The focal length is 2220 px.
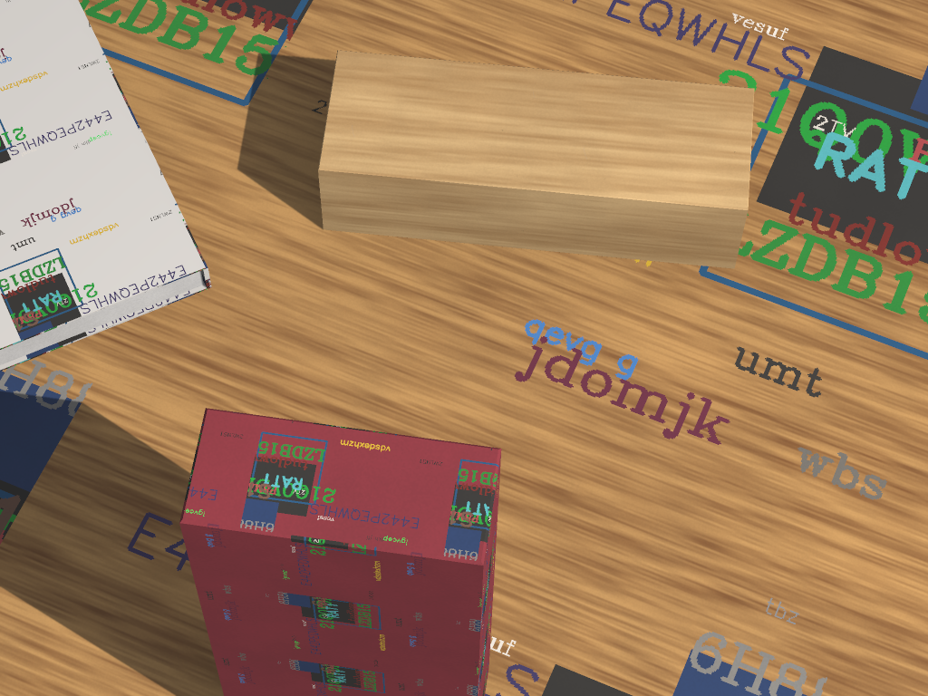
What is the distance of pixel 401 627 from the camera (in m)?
0.683

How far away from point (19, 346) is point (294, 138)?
0.479 feet

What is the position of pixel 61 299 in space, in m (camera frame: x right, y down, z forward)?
(-0.157, -0.019, 0.864)

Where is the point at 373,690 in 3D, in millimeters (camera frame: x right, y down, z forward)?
(-30, 114, 738)

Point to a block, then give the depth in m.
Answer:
[536, 159], 0.863 m

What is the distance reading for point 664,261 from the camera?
2.931 feet

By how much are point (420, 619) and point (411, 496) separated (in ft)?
0.175

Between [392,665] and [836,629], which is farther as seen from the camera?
[836,629]

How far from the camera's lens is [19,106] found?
0.907 meters

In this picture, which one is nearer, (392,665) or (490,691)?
(392,665)

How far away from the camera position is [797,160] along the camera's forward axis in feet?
3.011

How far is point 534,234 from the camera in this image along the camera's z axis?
0.885 metres

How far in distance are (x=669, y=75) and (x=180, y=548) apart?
290 millimetres

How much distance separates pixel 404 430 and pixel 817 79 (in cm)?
23.9

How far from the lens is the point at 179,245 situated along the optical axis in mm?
877

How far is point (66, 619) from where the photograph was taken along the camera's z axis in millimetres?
820

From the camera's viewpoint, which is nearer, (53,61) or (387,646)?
(387,646)

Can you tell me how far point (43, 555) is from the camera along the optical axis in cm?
83.2
